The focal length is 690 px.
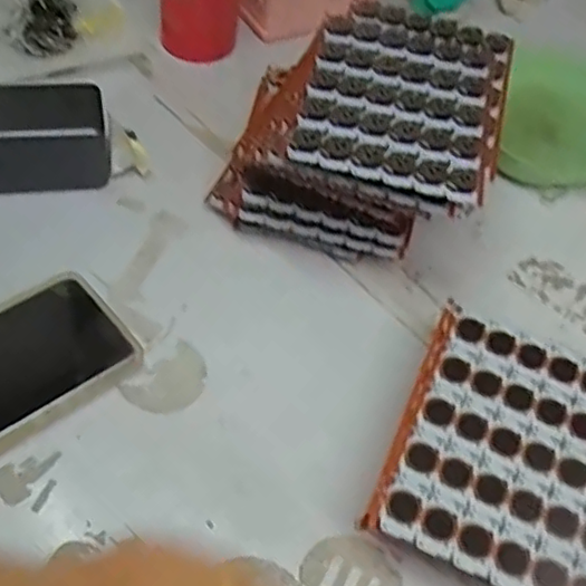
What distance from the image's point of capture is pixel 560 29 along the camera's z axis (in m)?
0.711

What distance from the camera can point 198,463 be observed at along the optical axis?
1.231 ft

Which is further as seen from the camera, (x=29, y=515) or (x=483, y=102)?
(x=483, y=102)

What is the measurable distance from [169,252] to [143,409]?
0.123m

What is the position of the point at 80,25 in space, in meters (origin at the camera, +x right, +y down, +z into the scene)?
(-0.174, -0.215, 0.577)

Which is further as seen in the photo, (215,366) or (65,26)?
(65,26)

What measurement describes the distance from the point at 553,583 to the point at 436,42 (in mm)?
351

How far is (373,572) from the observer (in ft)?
1.165

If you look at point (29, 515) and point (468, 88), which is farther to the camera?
point (468, 88)

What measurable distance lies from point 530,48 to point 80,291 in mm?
482

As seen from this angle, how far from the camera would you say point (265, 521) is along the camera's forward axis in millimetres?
361

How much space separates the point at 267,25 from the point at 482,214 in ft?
0.830

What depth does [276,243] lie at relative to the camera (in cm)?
49.0

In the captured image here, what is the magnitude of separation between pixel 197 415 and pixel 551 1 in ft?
1.879

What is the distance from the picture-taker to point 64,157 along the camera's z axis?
471mm

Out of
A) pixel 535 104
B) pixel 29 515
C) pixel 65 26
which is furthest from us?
pixel 535 104

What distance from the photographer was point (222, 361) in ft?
1.398

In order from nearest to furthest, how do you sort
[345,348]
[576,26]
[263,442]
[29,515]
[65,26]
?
[29,515] → [263,442] → [345,348] → [65,26] → [576,26]

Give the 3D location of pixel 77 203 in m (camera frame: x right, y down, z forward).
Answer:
(-0.153, -0.062, 0.486)

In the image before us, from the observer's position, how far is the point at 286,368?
0.434 meters

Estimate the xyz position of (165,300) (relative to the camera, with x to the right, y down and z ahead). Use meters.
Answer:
(-0.083, 0.006, 0.444)

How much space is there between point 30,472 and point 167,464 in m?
0.075

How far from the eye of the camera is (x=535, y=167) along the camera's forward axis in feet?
1.898
